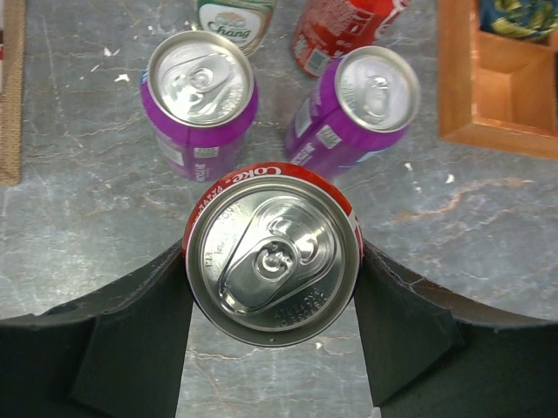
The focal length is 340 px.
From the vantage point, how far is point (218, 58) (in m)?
0.179

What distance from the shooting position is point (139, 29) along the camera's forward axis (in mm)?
287

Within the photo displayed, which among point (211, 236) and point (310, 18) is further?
point (310, 18)

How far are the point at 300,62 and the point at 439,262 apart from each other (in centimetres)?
22.5

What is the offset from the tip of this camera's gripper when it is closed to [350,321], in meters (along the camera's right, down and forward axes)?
(0.063, 0.080, 0.144)

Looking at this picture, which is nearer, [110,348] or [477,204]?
[110,348]

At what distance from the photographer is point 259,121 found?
0.982 feet

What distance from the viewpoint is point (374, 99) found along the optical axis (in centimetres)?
19.8

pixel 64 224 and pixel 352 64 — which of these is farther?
pixel 64 224

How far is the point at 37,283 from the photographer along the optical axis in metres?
0.246

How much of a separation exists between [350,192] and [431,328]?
0.798 feet

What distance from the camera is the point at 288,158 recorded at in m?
0.291

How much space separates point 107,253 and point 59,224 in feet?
0.136

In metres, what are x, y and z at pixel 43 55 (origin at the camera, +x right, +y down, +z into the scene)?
(-0.187, -0.123, 0.267)

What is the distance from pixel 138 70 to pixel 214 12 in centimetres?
9.2

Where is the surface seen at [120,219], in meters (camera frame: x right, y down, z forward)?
(-0.123, 0.007, 0.264)

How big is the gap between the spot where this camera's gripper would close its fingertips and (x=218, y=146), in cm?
7.3

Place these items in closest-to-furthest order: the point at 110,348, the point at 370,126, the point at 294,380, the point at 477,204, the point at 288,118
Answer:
the point at 110,348 < the point at 370,126 < the point at 294,380 < the point at 288,118 < the point at 477,204

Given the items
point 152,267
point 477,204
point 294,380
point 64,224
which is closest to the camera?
point 152,267

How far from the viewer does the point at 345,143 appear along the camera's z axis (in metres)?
0.208

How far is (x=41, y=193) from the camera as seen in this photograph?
9.99 inches

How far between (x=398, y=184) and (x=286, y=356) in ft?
0.606

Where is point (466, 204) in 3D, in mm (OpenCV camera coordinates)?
(185, -6, 335)

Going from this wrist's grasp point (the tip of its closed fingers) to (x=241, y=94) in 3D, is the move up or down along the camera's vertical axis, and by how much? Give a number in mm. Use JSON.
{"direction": "up", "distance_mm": 78}

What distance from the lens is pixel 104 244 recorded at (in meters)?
0.259

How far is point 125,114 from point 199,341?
0.191 m

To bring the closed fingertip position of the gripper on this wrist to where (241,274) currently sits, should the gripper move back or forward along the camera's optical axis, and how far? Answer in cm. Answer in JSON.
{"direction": "back", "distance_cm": 4.2}
